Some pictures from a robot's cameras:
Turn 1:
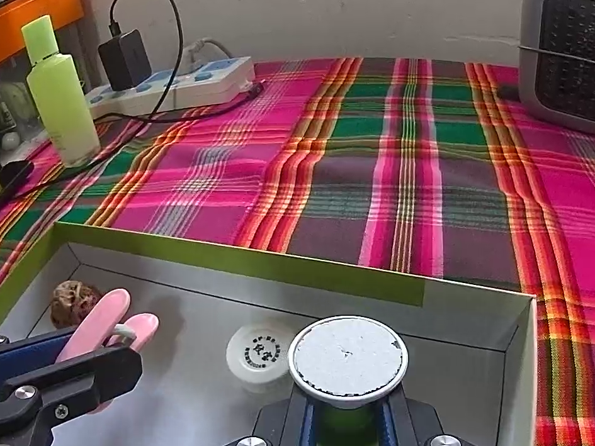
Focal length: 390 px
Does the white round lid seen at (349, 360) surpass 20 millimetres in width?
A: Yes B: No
A

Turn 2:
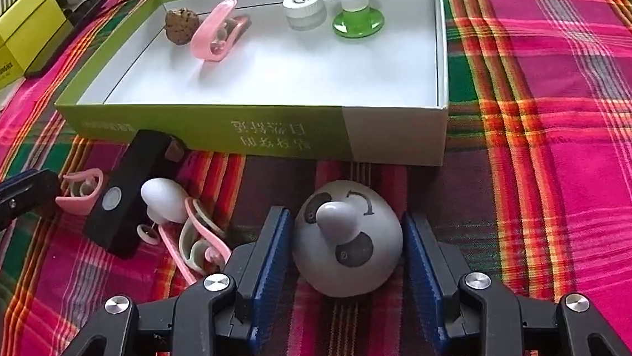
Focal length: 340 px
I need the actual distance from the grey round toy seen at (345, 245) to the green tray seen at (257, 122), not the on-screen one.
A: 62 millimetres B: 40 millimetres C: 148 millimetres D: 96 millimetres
A

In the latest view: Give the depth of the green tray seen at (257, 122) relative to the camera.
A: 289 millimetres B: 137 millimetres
B

